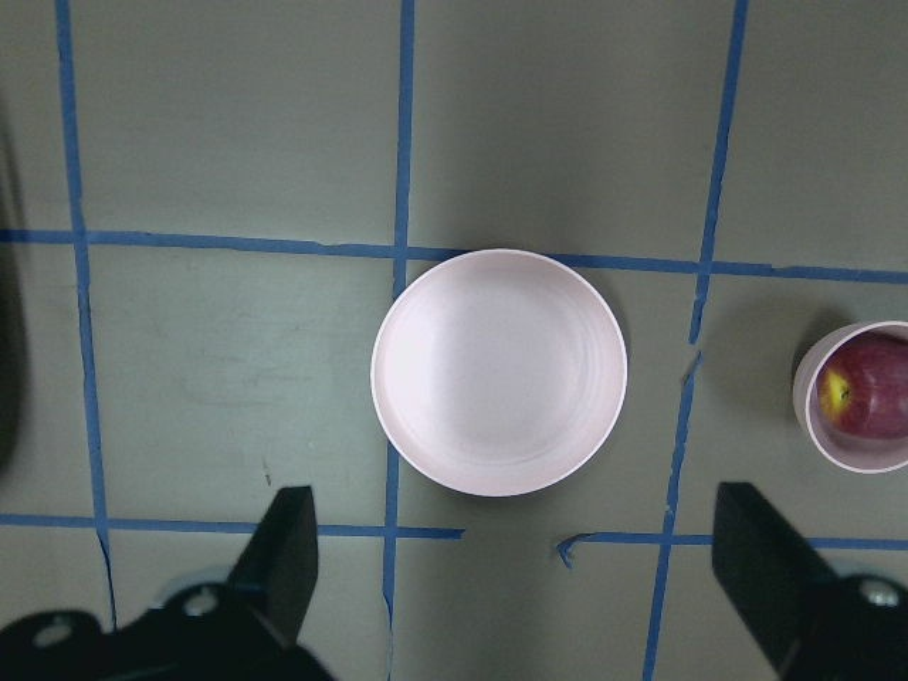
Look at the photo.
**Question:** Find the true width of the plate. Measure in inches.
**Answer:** ~8 inches

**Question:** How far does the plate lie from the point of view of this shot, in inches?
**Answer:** ~21 inches

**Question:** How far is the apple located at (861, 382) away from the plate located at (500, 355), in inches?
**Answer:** ~11 inches

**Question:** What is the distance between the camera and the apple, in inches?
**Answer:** ~19 inches

